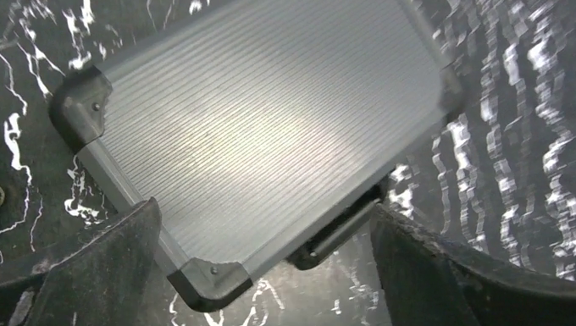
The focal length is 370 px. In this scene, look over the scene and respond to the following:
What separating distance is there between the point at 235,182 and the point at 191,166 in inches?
1.44

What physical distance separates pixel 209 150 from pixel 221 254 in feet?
0.263

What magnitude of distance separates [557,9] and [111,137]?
2.101 feet

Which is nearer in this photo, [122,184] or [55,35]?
[122,184]

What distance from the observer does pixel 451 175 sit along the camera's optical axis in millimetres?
473

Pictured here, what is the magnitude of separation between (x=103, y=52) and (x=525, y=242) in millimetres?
565

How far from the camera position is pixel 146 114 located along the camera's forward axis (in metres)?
0.268

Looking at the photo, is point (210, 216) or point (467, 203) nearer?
point (210, 216)

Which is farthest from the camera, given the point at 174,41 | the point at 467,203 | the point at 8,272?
the point at 467,203

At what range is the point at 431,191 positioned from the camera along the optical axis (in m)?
0.462

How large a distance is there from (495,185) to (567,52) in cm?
24.4

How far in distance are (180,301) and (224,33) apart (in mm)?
257

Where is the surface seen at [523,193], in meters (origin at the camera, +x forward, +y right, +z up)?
(0.509, 0.317, -0.041)

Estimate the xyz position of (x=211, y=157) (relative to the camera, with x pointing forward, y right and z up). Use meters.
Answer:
(0.281, -0.060, 0.005)

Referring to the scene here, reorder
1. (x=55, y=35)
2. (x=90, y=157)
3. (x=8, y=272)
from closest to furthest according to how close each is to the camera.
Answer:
(x=8, y=272) → (x=90, y=157) → (x=55, y=35)

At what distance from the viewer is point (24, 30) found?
330 millimetres

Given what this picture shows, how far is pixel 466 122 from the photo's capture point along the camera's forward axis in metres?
0.487

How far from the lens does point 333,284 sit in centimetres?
41.0

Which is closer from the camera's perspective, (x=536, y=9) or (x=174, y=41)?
(x=174, y=41)

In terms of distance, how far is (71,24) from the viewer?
34.4 centimetres

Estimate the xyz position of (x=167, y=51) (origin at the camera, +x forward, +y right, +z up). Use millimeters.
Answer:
(276, -93, 86)

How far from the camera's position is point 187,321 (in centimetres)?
35.8

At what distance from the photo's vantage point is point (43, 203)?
324 mm
